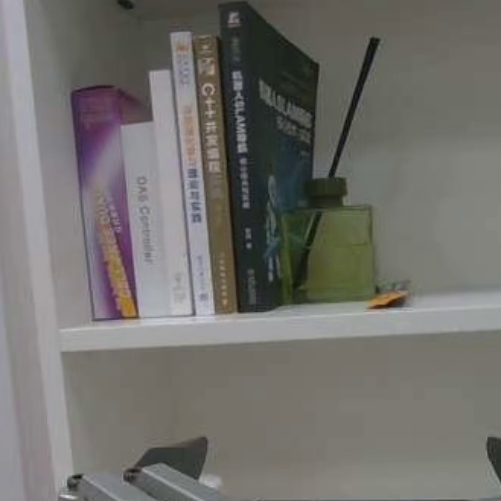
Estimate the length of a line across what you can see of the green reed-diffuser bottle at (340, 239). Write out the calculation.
Actual span ≈ 8.2 cm
Edge pixels: (285, 241), (372, 238)
Apparent span = √((372 − 285)² + (241 − 238)²) = 87 px
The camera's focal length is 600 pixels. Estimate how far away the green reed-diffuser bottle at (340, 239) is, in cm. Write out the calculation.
Distance = focal length × actual span / apparent span = 600 × 8.2 / 87 = 56.6 cm
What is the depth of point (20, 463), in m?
0.756
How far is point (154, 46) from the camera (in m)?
0.683
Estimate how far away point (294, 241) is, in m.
0.569
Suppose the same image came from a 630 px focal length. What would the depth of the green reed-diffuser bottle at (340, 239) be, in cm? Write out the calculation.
Distance = focal length × actual span / apparent span = 630 × 8.2 / 87 = 59.4 cm
